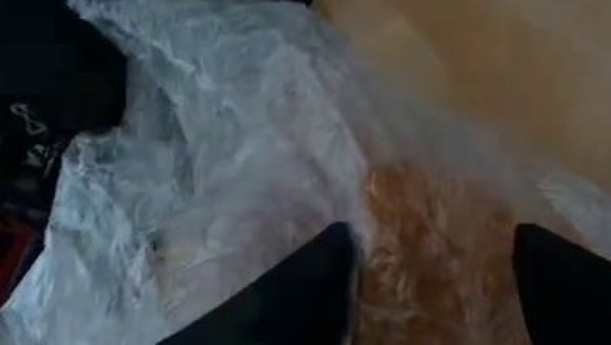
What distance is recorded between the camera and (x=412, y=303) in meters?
0.098

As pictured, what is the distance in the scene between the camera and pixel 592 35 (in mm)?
189

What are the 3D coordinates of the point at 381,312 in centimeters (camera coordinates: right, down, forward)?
(1.5, 2.7, 9.8)

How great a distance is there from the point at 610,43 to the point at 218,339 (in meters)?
0.188

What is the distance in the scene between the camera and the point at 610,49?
0.589 feet

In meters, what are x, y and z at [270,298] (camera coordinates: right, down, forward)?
(-0.005, 0.017, 0.072)

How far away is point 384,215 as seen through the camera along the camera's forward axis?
9.9cm

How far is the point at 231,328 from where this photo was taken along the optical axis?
0.212 feet

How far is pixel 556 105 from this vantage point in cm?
19.4

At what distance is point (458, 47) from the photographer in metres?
0.261

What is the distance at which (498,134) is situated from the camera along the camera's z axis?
217mm

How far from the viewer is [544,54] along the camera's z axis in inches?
8.19

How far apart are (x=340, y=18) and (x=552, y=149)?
0.826 ft

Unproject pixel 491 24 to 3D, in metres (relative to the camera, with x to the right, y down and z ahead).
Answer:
(0.094, -0.075, 0.245)
